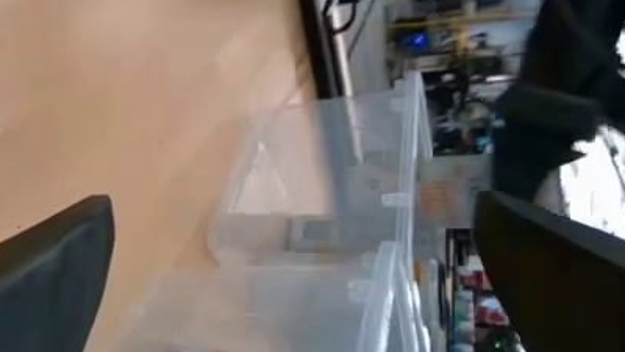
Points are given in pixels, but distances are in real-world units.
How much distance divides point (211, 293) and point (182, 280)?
0.095 feet

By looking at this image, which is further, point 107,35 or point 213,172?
point 213,172

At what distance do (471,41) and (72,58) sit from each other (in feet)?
16.07

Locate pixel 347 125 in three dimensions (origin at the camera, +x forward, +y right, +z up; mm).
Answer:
(397, 25, 39)

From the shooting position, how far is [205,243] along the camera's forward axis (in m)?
0.38

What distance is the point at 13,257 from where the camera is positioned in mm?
70

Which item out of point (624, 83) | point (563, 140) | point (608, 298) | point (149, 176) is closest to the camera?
point (608, 298)

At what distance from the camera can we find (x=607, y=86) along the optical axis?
15.31 inches

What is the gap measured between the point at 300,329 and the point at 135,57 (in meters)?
0.18

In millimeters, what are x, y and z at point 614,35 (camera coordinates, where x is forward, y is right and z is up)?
(389, 215, 102)

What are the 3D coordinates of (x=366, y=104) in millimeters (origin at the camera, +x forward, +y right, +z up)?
(402, 40, 57)

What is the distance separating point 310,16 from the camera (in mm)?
611

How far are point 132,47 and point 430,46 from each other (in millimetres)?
4802

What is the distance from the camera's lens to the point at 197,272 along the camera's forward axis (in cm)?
32.8

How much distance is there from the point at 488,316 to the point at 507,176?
3449 millimetres

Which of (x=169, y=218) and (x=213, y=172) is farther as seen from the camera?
(x=213, y=172)

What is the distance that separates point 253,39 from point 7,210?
310 mm

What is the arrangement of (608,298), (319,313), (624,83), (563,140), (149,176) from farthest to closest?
(624,83)
(563,140)
(149,176)
(319,313)
(608,298)

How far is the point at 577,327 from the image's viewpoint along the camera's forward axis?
0.09m

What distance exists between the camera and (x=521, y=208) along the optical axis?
0.334ft

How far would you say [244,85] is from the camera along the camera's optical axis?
0.45 meters

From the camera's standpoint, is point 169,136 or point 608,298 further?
point 169,136

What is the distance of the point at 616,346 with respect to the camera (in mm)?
81
